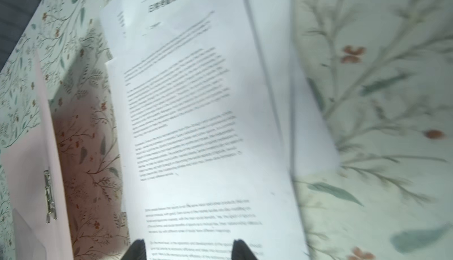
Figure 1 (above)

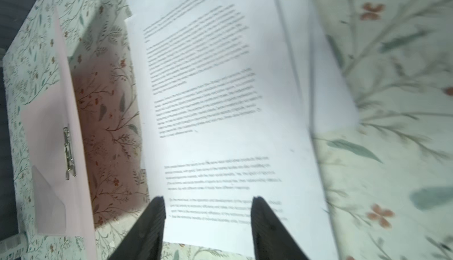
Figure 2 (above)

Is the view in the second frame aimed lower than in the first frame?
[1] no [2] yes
[2]
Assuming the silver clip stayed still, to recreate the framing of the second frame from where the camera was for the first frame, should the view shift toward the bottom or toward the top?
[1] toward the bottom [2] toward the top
[1]
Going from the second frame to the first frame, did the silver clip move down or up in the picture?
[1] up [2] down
[2]
